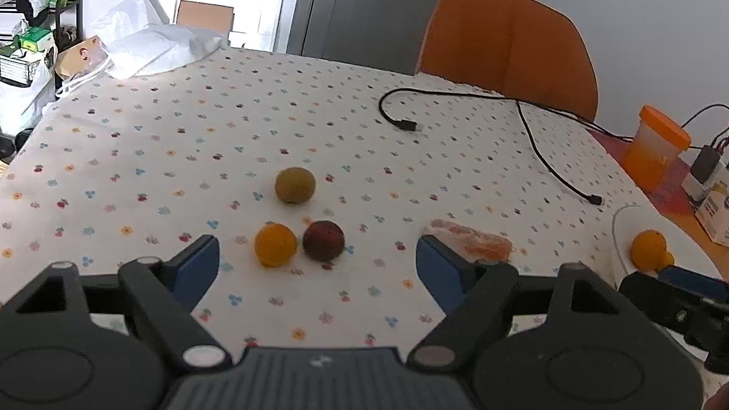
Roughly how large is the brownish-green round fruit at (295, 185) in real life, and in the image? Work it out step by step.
Real span ≈ 2.8 cm
Endpoints: (275, 185), (315, 185)
Apparent span = 315 - 275 = 40 px
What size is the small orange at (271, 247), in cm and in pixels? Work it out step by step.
Real span ≈ 2.6 cm
Endpoints: (259, 260), (290, 229)
Apparent span = sqrt((290 - 259)^2 + (260 - 229)^2) = 44 px
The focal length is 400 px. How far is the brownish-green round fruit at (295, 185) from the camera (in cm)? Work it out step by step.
Distance from the camera = focal length * real span / apparent span = 400 * 2.8 / 40 = 28.0 cm
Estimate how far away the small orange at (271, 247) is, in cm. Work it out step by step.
Distance from the camera = focal length * real span / apparent span = 400 * 2.6 / 44 = 23.6 cm
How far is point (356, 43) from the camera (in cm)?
177.2
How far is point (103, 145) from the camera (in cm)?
28.2
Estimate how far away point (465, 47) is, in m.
0.727
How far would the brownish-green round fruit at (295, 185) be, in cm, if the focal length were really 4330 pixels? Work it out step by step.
Distance from the camera = focal length * real span / apparent span = 4330 * 2.8 / 40 = 303.1 cm
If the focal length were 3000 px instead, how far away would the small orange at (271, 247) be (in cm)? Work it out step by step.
Distance from the camera = focal length * real span / apparent span = 3000 * 2.6 / 44 = 177.3 cm
